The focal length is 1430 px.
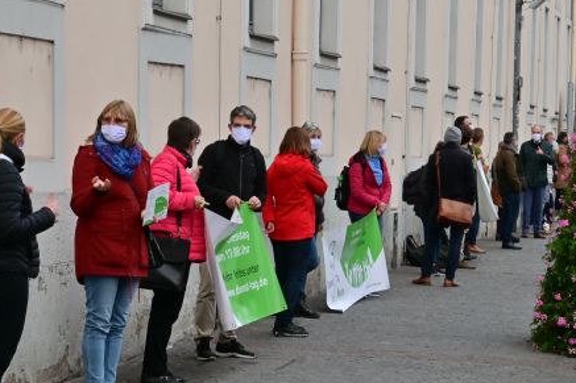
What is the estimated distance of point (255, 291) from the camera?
33.3 feet

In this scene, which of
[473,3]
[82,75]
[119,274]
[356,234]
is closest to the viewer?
[119,274]

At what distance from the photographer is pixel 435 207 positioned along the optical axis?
52.2 feet

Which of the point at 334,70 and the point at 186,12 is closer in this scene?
the point at 186,12

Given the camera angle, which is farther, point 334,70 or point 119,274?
point 334,70

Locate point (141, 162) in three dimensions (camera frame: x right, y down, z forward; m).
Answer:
(-0.80, -0.16, 7.84)

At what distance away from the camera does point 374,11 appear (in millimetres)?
18623

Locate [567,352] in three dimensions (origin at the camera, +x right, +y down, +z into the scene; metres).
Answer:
(2.12, 1.22, 10.75)

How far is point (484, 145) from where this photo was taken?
2672 cm

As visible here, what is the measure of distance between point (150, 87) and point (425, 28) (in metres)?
10.8

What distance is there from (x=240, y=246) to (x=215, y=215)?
409 mm

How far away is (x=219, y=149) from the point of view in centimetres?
1025

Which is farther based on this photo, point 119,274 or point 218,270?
point 218,270

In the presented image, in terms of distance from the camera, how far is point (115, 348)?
803 cm

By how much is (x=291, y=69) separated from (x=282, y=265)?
3530 millimetres

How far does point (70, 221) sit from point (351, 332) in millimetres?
3502

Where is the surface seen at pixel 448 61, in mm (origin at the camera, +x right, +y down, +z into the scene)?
(2600, -2112, 23041)

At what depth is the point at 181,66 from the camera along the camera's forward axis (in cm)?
1139

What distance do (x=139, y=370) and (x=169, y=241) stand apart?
4.73ft

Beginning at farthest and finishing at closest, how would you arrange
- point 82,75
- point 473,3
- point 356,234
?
point 473,3 > point 356,234 > point 82,75

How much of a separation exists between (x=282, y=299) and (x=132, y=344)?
1142mm

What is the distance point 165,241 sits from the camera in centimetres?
863

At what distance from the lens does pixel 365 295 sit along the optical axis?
47.5 feet
